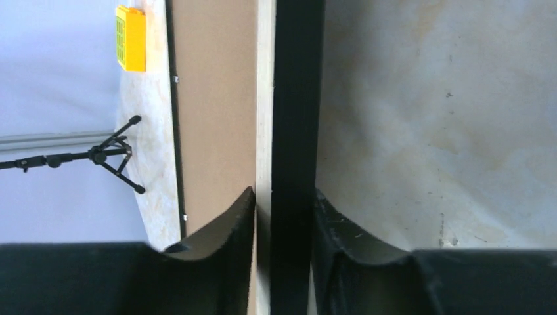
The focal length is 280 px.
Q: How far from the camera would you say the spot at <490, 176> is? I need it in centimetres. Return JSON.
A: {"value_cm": 13.4}
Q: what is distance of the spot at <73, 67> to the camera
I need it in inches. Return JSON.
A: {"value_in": 24.8}
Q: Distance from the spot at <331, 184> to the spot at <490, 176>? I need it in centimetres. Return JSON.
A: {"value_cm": 10.0}
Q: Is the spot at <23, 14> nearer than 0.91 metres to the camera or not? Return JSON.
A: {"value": true}
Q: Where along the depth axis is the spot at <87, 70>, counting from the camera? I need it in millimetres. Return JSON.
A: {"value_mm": 647}
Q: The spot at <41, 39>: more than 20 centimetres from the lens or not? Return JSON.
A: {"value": true}
